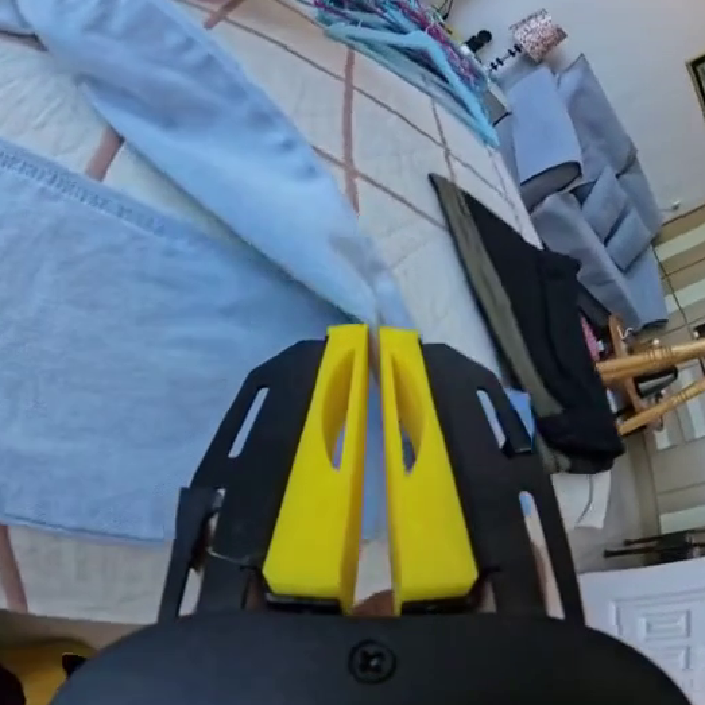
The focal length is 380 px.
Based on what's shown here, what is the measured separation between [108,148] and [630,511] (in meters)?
3.58

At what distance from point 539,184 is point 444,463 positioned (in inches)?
78.01

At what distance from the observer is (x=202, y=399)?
0.18 metres

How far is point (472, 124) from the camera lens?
2.424ft

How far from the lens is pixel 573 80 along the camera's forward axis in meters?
1.67

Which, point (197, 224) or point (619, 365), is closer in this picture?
point (197, 224)

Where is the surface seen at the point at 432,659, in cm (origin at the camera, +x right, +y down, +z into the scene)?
(1.1, 4.3, 4.1)

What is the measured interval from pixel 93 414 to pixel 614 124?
9.792ft

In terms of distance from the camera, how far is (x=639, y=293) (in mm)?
2640

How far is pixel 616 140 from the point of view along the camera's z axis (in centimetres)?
199.1

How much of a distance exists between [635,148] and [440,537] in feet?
10.77

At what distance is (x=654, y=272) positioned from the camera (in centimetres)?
263.8

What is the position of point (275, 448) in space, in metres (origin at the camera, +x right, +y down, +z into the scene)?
(-0.017, 0.021, 0.081)

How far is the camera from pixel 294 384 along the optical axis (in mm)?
97

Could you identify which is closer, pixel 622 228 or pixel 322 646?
pixel 322 646

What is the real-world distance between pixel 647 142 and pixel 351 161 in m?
3.21

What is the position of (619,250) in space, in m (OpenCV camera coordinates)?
(2.109, -0.859, 2.500)

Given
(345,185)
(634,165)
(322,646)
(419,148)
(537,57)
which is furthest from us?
(634,165)

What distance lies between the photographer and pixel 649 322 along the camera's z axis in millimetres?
2603

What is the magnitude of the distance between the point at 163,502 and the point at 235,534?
0.11 m

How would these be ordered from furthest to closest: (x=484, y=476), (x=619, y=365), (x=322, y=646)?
(x=619, y=365) → (x=484, y=476) → (x=322, y=646)

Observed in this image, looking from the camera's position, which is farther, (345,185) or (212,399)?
(345,185)

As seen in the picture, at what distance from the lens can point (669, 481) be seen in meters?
2.45
